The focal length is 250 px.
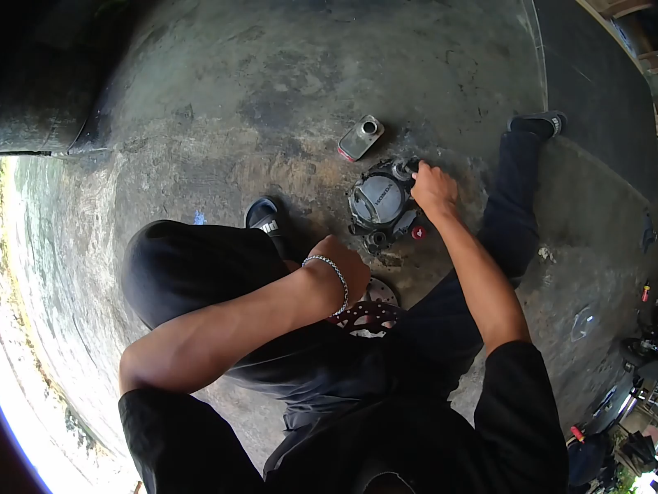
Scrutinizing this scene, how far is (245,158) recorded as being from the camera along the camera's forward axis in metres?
0.64

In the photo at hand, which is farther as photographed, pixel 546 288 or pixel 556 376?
pixel 556 376

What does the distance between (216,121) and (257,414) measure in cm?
101.9

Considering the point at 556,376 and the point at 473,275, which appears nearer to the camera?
the point at 473,275

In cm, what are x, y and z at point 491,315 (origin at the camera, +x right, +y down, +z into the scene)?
(22.2, 9.5, 28.7)

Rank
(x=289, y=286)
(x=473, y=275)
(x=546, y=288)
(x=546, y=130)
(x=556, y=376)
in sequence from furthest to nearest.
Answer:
(x=556, y=376) > (x=546, y=288) > (x=546, y=130) > (x=473, y=275) > (x=289, y=286)

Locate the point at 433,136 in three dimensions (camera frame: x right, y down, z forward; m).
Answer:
(0.287, -0.317, 0.623)

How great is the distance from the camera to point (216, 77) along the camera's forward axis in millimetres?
573

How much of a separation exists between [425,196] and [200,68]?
740 mm

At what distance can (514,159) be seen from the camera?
502mm

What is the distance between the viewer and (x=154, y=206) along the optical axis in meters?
0.64

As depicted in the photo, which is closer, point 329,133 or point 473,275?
point 473,275

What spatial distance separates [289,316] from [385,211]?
0.42 m

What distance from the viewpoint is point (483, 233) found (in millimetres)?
494

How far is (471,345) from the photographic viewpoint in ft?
1.36

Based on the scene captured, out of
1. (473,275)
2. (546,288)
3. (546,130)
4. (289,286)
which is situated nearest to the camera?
(289,286)

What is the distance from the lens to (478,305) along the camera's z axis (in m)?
0.32

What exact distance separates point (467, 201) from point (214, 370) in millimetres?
729

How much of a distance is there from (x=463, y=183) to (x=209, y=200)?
2.401ft

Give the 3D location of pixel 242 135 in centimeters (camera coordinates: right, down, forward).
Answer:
(-24.4, -30.4, 62.1)

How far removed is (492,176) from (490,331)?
1.860 ft

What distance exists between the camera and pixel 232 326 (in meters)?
0.22

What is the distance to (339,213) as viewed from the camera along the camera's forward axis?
66.1 cm
